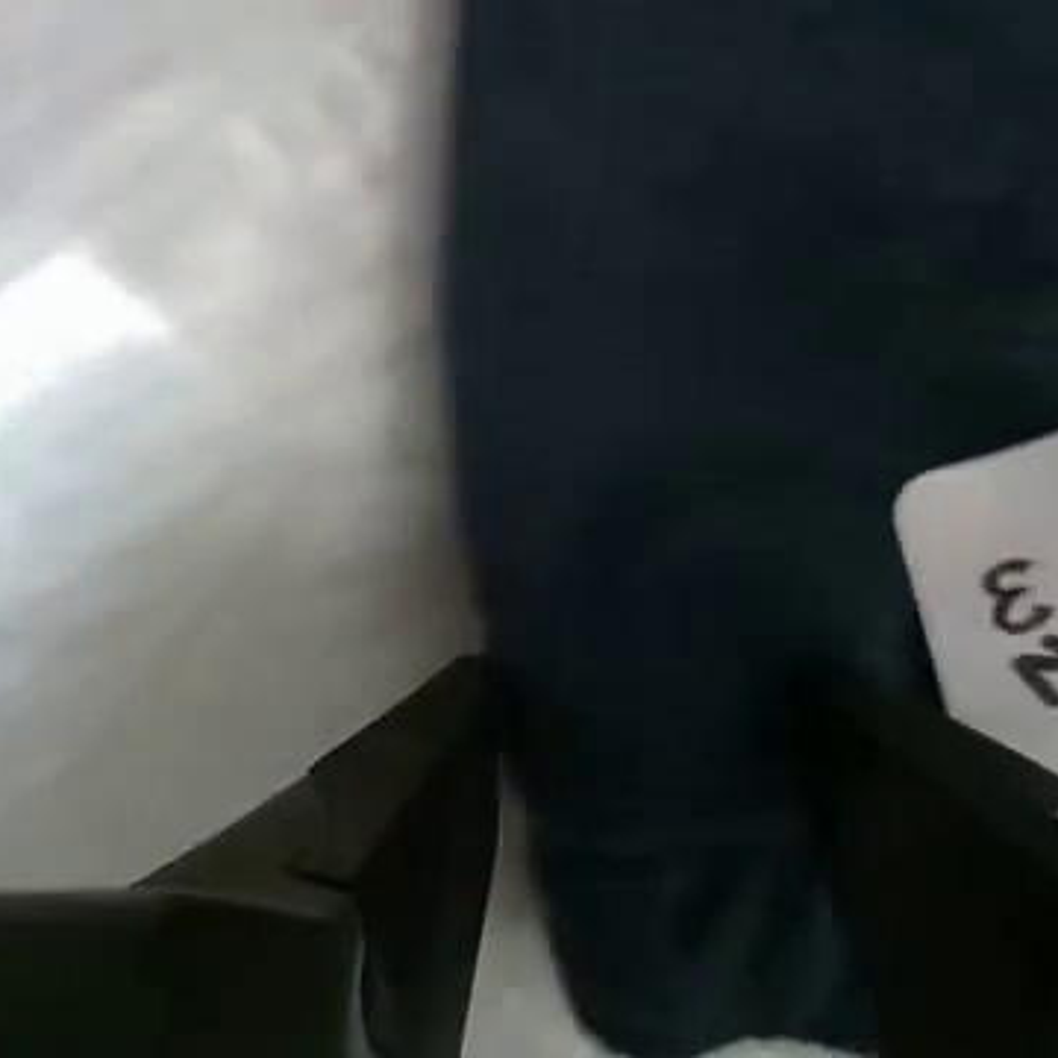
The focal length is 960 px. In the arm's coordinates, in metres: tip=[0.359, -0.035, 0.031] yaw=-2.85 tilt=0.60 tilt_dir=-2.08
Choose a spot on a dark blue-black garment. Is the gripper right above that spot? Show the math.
Dark blue-black garment: pixel (865, 233)
Spot straight below the gripper: (645, 704)
Error right in the image ≈ 0.024 m
Error up in the image ≈ 0.054 m
Image right, in the arm's axes = (cos(yaw), sin(yaw)) = (cos(-2.85), sin(-2.85)) = (-0.958, -0.287)
Image up, in the arm's axes = (-sin(yaw), cos(yaw)) = (0.287, -0.958)
Move = error right × image right + error up × image up = 0.024 × (-0.958, -0.287) + 0.054 × (0.287, -0.958) = (-0.007, -0.059) m
Goal = tip + move = (0.359, -0.035) + (-0.007, -0.059) = (0.352, -0.094) m
Length of the move = √((-0.007)² + (-0.059)²) = 0.059 m
Lined up (within 0.02 m)? 0.059 ≥ 0.02, so no
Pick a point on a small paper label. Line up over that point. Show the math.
Small paper label: pixel (1041, 553)
Spot straight below the gripper: (645, 704)
Error right in the image ≈ 0.038 m
Error up in the image ≈ 0.017 m
Image right, in the arm's axes = (cos(yaw), sin(yaw)) = (cos(-2.85), sin(-2.85)) = (-0.958, -0.287)
Image up, in the arm's axes = (-sin(yaw), cos(yaw)) = (0.287, -0.958)
Move = error right × image right + error up × image up = 0.038 × (-0.958, -0.287) + 0.017 × (0.287, -0.958) = (-0.032, -0.027) m
Goal = tip + move = (0.359, -0.035) + (-0.032, -0.027) = (0.327, -0.062) m
Length of the move = √((-0.032)² + (-0.027)²) = 0.042 m
Lined up before moving (within 0.02 m)? 0.042 ≥ 0.02, so no
